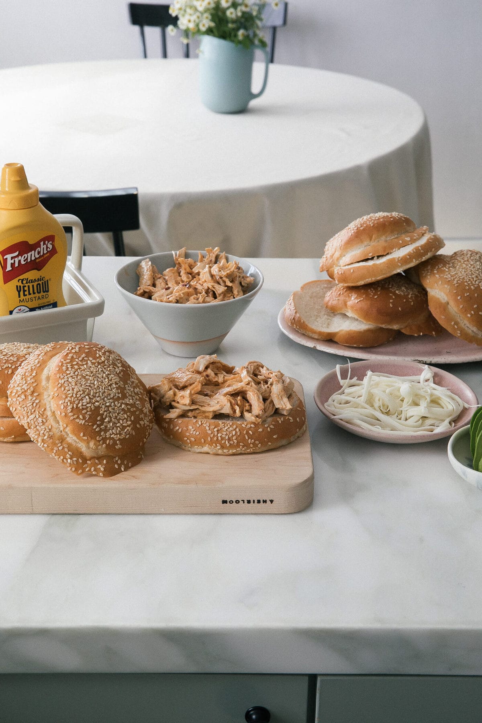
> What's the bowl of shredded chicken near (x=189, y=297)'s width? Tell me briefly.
I'd put it at 130 mm.
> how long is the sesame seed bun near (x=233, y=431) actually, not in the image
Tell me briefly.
Estimated 118 mm.
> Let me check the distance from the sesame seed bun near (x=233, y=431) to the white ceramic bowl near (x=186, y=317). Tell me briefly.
roughly 174 mm
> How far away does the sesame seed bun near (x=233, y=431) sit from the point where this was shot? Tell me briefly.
Maybe 825 mm.
